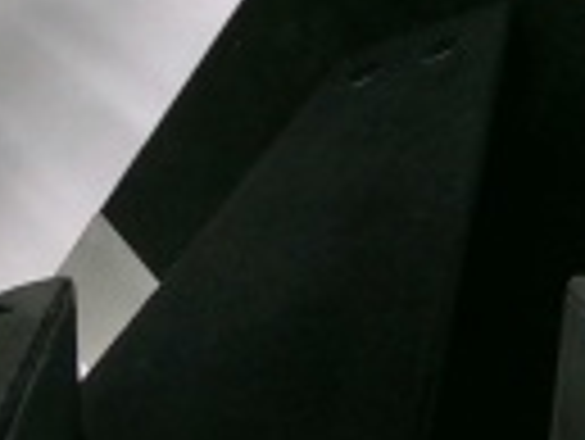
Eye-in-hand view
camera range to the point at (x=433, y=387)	0.111 m
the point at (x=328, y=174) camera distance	0.170 m
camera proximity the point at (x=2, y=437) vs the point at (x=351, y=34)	the point at (x=2, y=437)
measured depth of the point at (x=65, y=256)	0.257 m
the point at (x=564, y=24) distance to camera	0.188 m
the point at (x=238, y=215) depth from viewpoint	0.175 m
